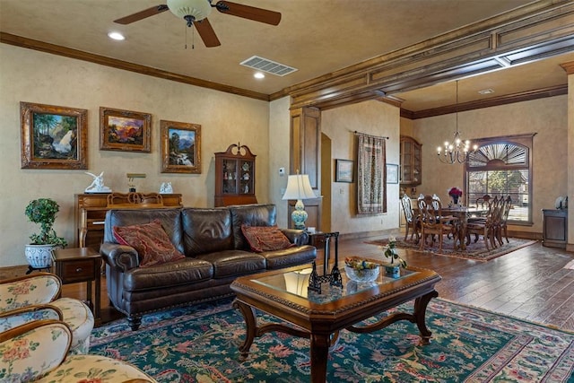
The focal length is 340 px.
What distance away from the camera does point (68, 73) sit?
16.2 feet

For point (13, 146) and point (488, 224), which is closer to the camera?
point (13, 146)

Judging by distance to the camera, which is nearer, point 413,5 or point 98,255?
point 98,255

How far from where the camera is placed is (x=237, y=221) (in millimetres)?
4168

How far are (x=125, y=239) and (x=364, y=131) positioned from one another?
6.40 meters

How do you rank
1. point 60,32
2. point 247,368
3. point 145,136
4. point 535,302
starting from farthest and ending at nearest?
point 145,136
point 60,32
point 535,302
point 247,368

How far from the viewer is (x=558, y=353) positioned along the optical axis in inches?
93.4

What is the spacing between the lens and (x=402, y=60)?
486 cm

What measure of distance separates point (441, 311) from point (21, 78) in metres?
5.85

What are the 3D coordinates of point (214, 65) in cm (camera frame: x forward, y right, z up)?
(558, -118, 206)

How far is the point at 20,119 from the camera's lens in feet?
15.0

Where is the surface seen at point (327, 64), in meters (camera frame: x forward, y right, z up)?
(5.46, 0.65, 2.04)

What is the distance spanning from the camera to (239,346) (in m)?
2.42

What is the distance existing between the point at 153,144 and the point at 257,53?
2.32 meters

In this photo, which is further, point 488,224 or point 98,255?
point 488,224

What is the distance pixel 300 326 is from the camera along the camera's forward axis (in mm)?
1904

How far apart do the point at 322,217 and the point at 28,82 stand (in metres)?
5.77

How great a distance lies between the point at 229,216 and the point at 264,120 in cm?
360

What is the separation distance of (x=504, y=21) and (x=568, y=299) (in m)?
3.09

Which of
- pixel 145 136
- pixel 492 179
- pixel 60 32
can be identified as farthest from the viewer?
pixel 492 179

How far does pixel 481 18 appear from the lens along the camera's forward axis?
397 cm

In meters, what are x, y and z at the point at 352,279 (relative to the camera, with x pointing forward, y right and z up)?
(2.44, 0.47, -0.63)

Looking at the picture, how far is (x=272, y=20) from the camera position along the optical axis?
9.95ft
